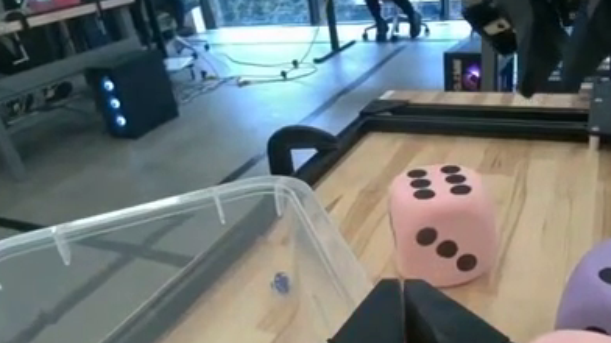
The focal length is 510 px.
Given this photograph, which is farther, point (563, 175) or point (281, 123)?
point (281, 123)

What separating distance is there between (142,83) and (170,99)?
24.0cm

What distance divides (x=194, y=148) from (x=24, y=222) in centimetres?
100.9

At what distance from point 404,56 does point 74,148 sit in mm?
2600

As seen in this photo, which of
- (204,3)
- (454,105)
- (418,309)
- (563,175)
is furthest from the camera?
(204,3)

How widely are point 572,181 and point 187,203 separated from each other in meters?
0.428

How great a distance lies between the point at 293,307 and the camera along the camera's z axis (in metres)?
0.423

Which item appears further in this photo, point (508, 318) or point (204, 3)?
point (204, 3)

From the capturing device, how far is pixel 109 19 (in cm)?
392.3

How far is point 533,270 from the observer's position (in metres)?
0.408

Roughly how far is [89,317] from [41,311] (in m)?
0.026

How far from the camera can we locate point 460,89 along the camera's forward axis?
96.14 inches

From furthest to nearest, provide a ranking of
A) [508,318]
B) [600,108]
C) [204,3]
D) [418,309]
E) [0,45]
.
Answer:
[204,3], [0,45], [600,108], [508,318], [418,309]

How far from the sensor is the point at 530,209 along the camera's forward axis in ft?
1.621

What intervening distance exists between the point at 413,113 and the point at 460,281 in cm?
39.8

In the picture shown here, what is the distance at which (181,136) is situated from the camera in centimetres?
352.5

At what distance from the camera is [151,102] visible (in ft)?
12.374

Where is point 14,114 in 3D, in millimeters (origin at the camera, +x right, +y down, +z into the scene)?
(-2083, -399, 3913)

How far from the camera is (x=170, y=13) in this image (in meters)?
4.770

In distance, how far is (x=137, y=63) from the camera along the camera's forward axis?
144.87 inches

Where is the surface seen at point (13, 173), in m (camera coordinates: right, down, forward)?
(-1.767, 0.023, 3.272)

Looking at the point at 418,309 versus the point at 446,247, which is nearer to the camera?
the point at 418,309

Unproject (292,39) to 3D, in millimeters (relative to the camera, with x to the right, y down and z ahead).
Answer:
(-114, -1298, 5172)
